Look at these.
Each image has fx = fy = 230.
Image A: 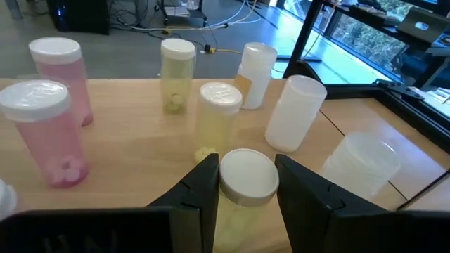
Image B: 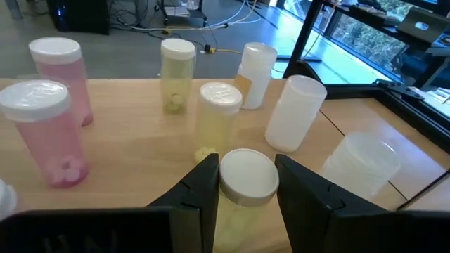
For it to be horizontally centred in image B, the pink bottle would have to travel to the right.
